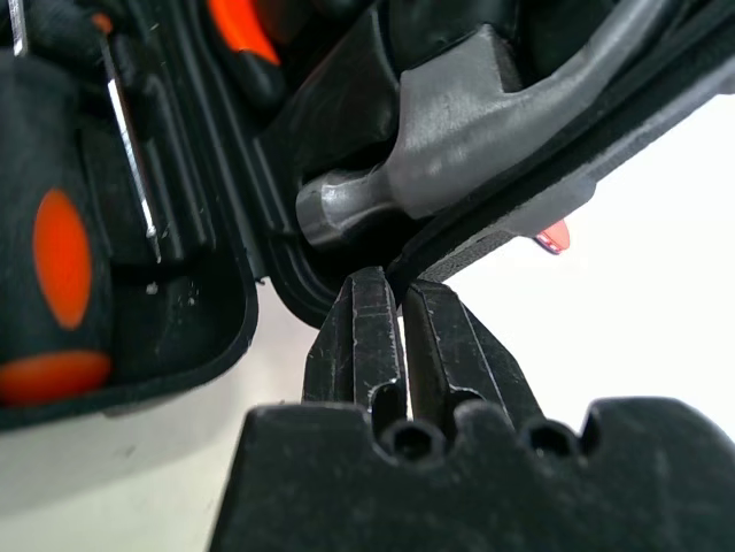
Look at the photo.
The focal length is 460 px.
Prompt: Can you tell how much farther the camera is from pixel (287,71) than from pixel (482,191)?
Response: about 7.1 cm

Prompt: What's the range from the camera to pixel (697,452)?
Response: about 5.4 cm

Prompt: From the camera's point of view, which is nearer: pixel (578,192) or pixel (356,28)?
Response: pixel (578,192)

Prompt: Depth estimate for pixel (60,368), please.
Response: about 10.8 cm

Prompt: does the camera sit more than 7 cm from pixel (231,338)
Reply YES or NO.
Response: YES

Prompt: Next, the distance between pixel (578,192) and pixel (231,338).
Response: about 9.9 cm

Prompt: Based on this photo, what's the distance between pixel (482,191) and pixel (697,452)?
Response: about 5.7 cm

Prompt: How far do you reckon pixel (356,28) is from pixel (60,368)?
Response: about 11.6 cm

